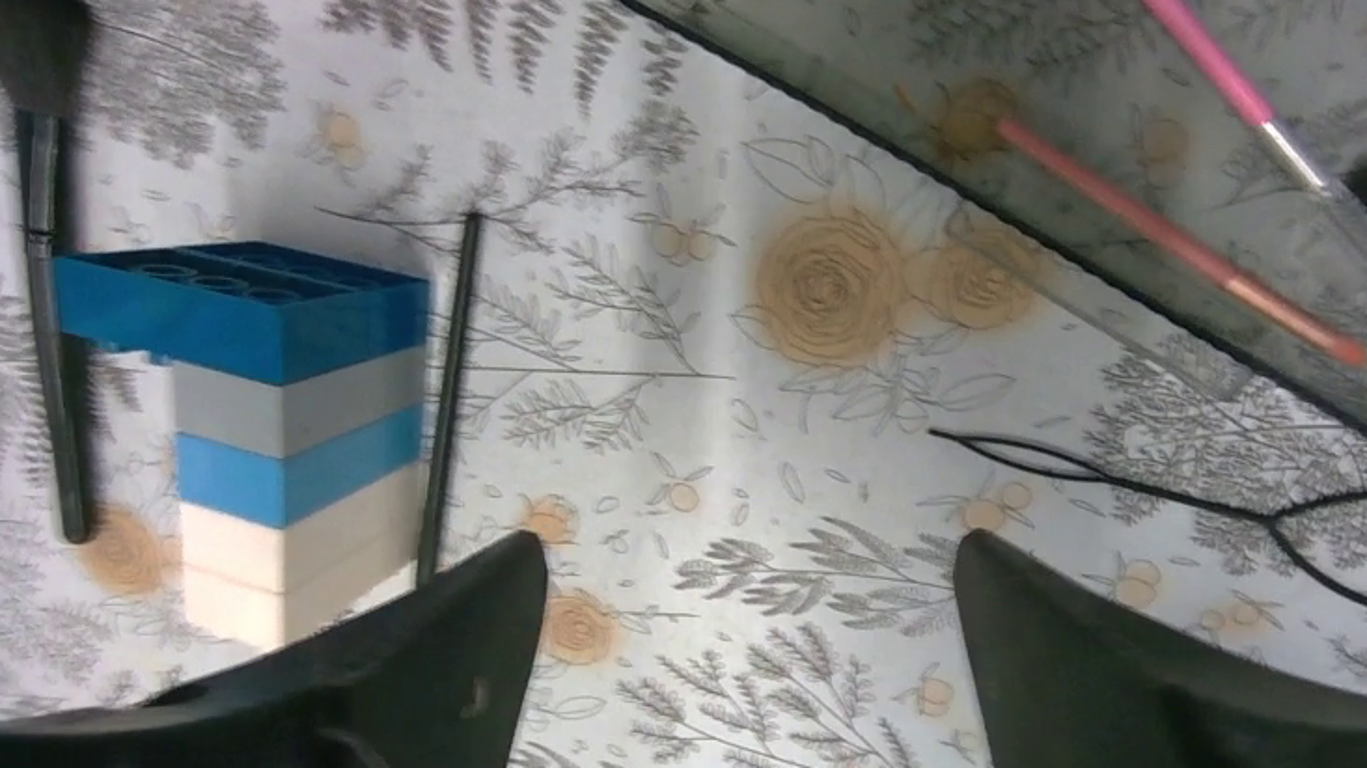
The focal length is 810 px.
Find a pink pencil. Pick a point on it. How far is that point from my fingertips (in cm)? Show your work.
Where the fingertips would meet: at (749, 546), depth ~ 14.9 cm
Pink pencil: at (1099, 191), depth ~ 19.8 cm
Forward = object depth - fingertip depth = 19.8 - 14.9 = 4.9 cm
Right of the fingertips ~ 8.6 cm
Down from the fingertips ~ -8.2 cm
Straight-line distance = sqrt(forward**2 + right**2 + down**2) = sqrt(4.9**2 + 8.6**2 + (-8.2)**2) = 12.9 cm
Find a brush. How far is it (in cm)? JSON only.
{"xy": [28, 38], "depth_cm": 23.5}
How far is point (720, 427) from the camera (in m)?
0.240
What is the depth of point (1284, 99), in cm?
18.6
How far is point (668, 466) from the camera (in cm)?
24.7
